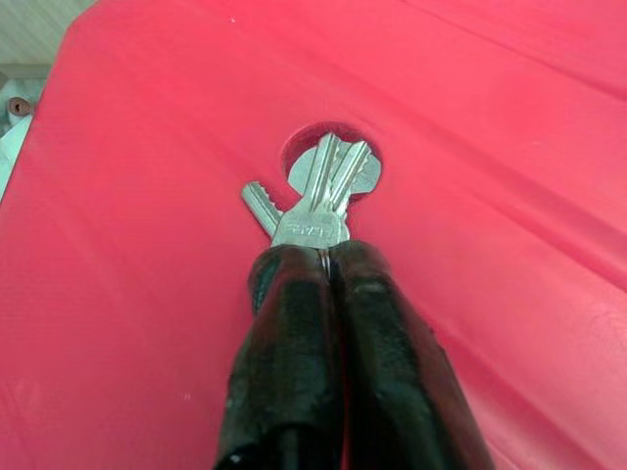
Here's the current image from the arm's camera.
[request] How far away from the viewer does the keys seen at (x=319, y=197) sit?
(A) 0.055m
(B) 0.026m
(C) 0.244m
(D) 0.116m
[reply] D
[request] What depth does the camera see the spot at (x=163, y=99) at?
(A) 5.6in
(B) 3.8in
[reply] A
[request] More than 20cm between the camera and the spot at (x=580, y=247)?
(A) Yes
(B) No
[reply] B
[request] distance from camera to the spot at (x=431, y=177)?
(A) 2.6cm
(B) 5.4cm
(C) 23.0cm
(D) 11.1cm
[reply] D
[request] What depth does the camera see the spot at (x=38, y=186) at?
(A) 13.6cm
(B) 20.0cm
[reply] A
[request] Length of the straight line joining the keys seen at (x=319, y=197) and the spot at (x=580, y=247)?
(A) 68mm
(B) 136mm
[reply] A
